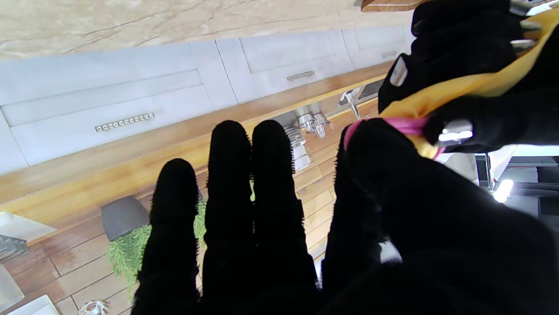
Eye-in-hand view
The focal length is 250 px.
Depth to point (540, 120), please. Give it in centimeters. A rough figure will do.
It's about 11 centimeters away.

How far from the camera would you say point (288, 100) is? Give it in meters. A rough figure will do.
Roughly 0.52 meters.

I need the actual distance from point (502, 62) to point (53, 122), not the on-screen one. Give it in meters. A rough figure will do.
My estimate is 0.44 meters.

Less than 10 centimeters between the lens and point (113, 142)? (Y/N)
N.

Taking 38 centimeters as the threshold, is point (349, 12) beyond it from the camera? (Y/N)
Y.

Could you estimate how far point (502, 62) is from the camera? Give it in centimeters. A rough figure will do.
Looks like 12 centimeters.

